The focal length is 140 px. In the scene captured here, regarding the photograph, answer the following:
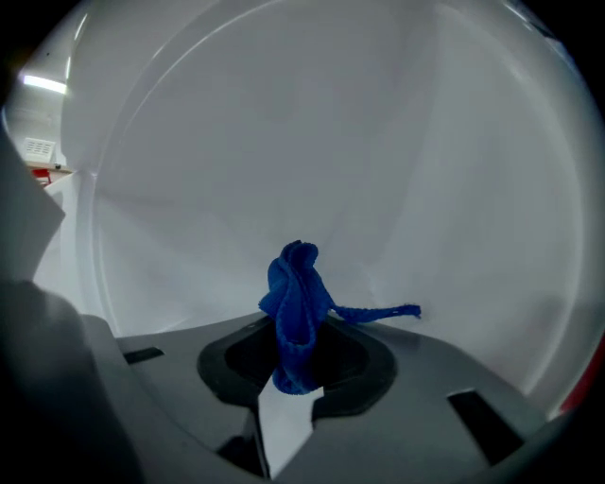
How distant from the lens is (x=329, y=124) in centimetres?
13.9

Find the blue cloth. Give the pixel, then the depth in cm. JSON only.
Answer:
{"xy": [295, 297], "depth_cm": 9.2}

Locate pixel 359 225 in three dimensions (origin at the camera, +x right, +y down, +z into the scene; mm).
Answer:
(64, -15, 154)

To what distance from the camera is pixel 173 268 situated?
0.218m

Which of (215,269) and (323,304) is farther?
(215,269)

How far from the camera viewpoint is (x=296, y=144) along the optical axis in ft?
0.497

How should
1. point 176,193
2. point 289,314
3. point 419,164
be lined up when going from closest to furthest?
point 289,314
point 419,164
point 176,193

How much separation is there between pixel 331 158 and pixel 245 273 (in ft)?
0.623

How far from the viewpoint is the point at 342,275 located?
6.60 inches

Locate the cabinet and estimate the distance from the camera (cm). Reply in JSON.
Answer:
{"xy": [359, 152], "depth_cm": 13.8}

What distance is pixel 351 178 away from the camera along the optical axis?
0.481 feet

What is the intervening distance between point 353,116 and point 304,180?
9.6cm

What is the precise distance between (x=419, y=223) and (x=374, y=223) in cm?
5.0

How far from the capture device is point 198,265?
209mm

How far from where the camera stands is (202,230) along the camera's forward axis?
19.6 cm

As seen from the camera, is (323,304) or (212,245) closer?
(323,304)

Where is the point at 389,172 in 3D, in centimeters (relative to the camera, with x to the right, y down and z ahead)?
(9.5, -7.3, 13.3)

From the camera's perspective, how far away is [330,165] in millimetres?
149

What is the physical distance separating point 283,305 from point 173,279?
281mm
